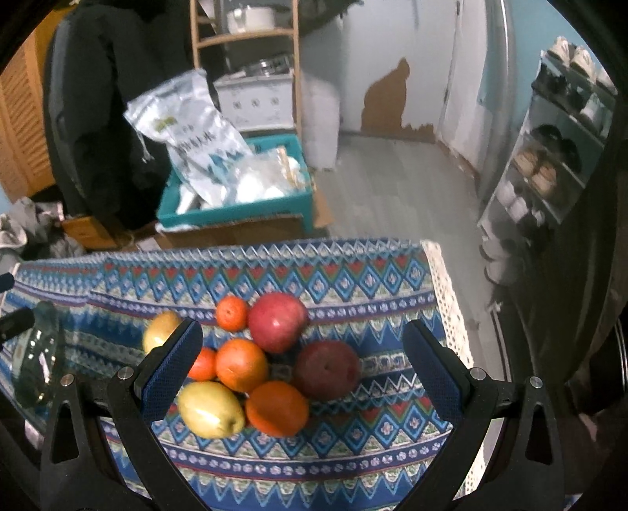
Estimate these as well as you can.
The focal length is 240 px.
For this image, determine the depth of the teal bin. [inches] Leave out the unit.
Answer:
19.6
Give me the depth of the red apple near (278, 318). [inches] Leave out the unit.
Answer:
9.9
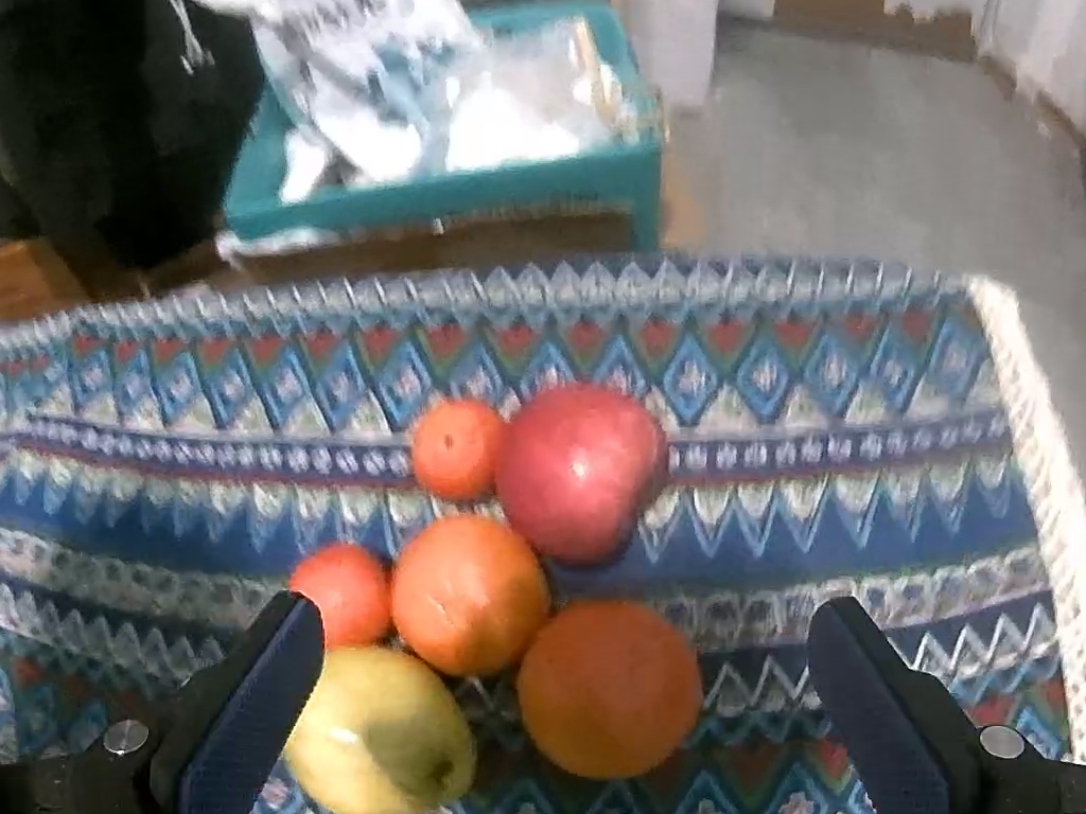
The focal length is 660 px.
For this image, determine the depth of the red apple near (583, 457). [inches] Leave out the unit.
Answer:
9.4
Give me the depth of the orange near (607, 682). [inches] Leave out the unit.
Answer:
8.1
